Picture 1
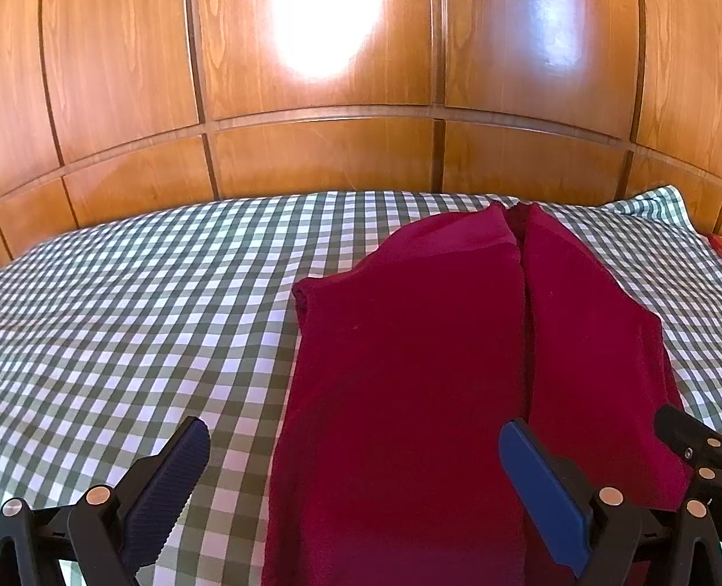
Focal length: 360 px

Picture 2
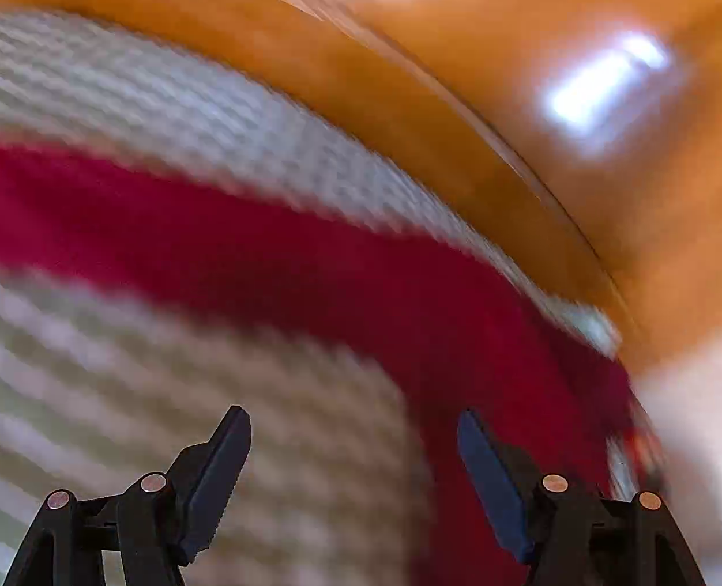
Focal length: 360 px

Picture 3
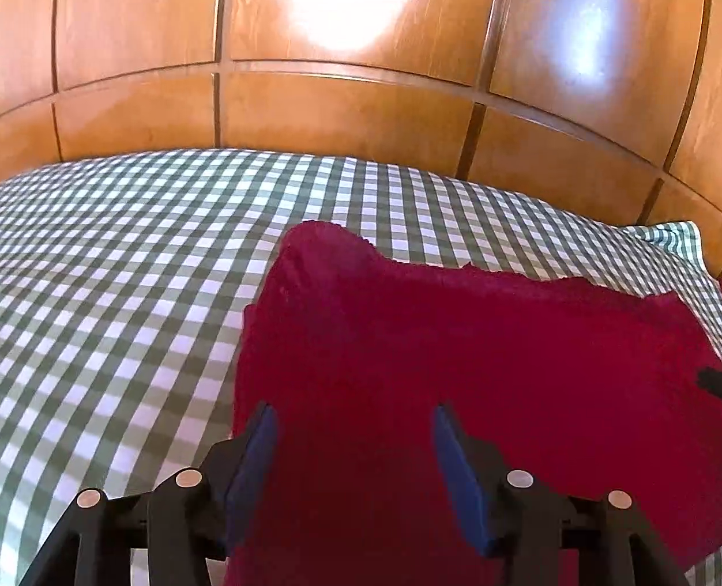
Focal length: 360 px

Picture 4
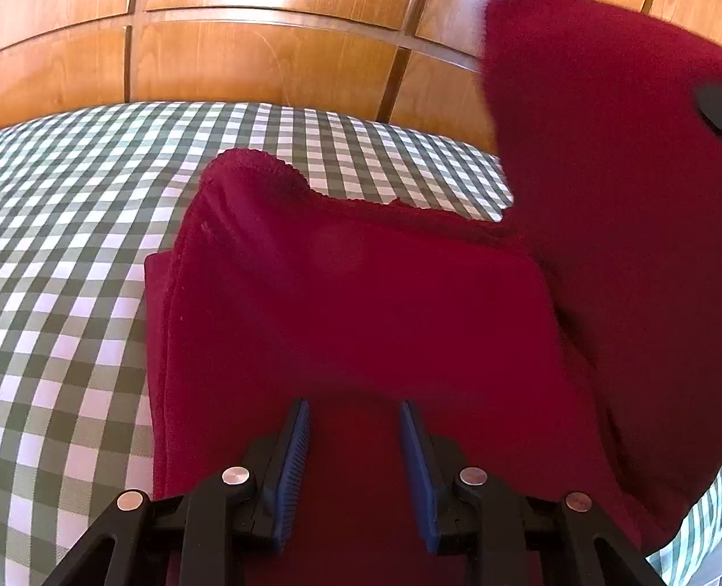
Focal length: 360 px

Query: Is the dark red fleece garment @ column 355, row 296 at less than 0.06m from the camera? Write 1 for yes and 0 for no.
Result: 0
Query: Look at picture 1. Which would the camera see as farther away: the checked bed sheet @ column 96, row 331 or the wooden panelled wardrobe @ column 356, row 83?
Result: The wooden panelled wardrobe.
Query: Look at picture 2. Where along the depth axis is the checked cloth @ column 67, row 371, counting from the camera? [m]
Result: ~0.132m.
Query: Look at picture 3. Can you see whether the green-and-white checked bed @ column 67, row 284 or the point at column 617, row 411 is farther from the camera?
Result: The green-and-white checked bed @ column 67, row 284.
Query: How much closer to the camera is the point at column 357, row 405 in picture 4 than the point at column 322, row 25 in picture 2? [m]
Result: 0.227m.
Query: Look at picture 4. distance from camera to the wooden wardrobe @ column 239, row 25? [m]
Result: ~0.341m.
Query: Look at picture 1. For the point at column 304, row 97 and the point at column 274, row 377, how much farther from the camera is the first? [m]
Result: ~0.200m.
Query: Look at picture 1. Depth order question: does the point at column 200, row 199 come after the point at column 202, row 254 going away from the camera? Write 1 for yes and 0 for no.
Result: 1
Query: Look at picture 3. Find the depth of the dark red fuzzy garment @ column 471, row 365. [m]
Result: ~0.200m.
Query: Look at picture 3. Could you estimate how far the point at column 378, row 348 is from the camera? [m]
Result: ~0.201m.
